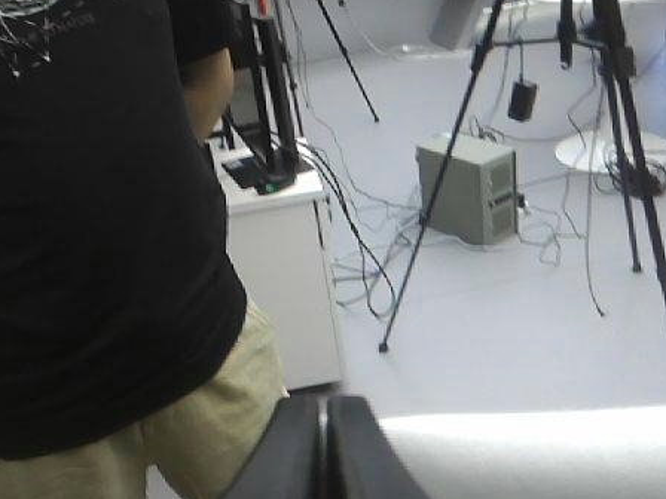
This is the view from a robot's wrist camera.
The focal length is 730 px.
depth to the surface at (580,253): 2.3 metres.
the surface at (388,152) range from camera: 3.1 metres.
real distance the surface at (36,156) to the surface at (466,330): 1.6 metres.
